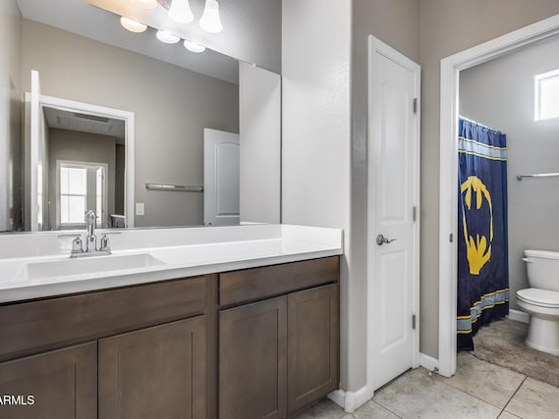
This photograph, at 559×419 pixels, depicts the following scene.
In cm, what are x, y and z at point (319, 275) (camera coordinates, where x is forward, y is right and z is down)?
(159, 21, 34)

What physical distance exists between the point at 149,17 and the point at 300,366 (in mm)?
1962

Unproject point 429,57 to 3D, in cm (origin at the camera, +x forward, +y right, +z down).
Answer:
(209, 103, -104)

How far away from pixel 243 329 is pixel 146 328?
0.40 metres

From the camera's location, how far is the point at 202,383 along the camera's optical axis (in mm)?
1168

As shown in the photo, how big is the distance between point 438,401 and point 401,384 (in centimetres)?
23

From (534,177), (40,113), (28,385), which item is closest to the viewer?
(28,385)

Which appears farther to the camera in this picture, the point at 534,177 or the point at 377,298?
the point at 534,177

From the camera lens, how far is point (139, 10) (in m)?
1.58

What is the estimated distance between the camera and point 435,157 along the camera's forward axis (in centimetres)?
205

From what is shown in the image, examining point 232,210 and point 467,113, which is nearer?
point 232,210

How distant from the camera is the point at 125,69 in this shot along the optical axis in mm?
1598

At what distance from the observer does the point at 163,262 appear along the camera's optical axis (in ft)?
4.35

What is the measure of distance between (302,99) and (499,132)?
86.3 inches

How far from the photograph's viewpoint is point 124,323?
1.00 meters

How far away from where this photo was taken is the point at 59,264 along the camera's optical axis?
1212 mm

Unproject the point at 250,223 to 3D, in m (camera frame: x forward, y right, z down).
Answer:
(2.03, -0.20, 0.09)

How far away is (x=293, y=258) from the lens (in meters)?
1.46

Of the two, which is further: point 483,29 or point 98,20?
point 483,29

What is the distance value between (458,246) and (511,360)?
0.88m

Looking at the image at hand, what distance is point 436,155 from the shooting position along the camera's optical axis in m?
2.05

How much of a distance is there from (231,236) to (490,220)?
7.82 ft

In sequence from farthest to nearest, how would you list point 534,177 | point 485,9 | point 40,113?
point 534,177, point 485,9, point 40,113
